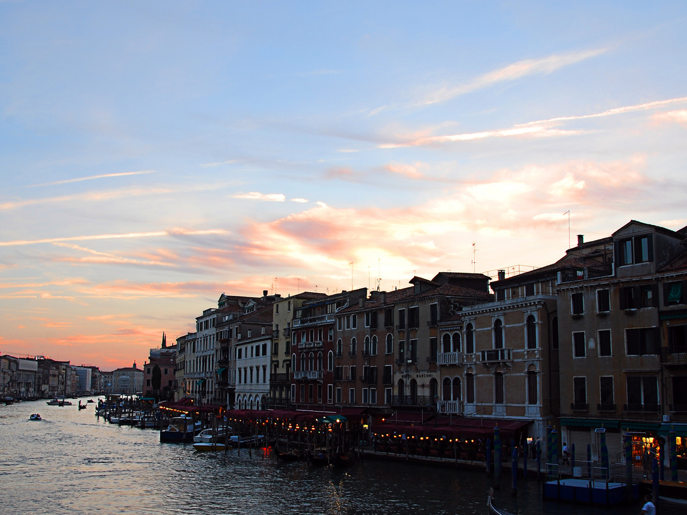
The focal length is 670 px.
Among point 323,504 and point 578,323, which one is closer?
point 323,504

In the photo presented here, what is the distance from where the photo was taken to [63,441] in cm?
6536

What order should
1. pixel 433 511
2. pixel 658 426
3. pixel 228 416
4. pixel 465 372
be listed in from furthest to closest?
pixel 228 416 → pixel 465 372 → pixel 658 426 → pixel 433 511

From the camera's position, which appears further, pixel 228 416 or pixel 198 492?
pixel 228 416

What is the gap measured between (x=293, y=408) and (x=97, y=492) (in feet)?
107

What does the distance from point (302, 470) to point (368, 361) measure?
1344 cm

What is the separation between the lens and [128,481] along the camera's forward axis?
37.7 metres

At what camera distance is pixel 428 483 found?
34281mm

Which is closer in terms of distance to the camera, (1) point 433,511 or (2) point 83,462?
(1) point 433,511

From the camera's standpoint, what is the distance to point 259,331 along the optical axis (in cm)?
7963

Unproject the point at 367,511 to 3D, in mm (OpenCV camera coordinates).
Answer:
(1014, 10697, 27676)

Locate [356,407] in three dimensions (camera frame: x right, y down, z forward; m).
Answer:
(1.09, 12.44, 54.69)

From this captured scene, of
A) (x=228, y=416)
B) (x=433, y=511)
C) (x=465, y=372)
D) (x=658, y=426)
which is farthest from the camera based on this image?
(x=228, y=416)

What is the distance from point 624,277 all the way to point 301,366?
3667 cm

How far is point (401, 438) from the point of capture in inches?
1768

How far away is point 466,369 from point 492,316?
13.9 feet

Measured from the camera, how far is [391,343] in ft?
170

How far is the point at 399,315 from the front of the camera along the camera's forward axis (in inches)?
2015

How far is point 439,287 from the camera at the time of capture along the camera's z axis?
163ft

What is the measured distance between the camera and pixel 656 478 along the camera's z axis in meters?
25.9

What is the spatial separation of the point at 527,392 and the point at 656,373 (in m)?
8.19

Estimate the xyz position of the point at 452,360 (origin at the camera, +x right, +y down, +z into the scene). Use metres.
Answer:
(7.51, 7.11, 45.49)

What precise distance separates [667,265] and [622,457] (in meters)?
10.2
